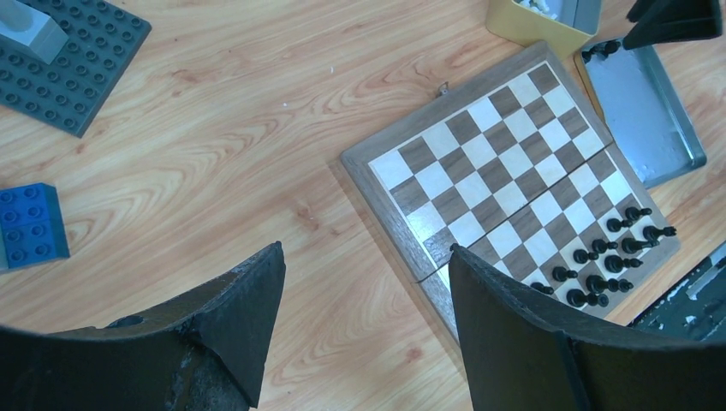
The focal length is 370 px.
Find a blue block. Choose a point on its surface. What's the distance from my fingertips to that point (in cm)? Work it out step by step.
Where the fingertips would meet: pixel (366, 252), depth ~ 14.9 cm
Blue block: pixel (28, 203), depth ~ 29.7 cm
Forward = object depth - fingertip depth = 29.7 - 14.9 = 14.8 cm
Right of the fingertips ~ -27.5 cm
Down from the fingertips ~ -2.2 cm
Distance = sqrt(forward**2 + right**2 + down**2) = sqrt(14.8**2 + (-27.5)**2 + (-2.2)**2) = 31.3 cm
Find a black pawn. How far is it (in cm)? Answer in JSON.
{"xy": [561, 273], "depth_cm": 37.6}
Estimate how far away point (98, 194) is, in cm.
32.6
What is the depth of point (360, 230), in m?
0.37
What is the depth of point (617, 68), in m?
0.47
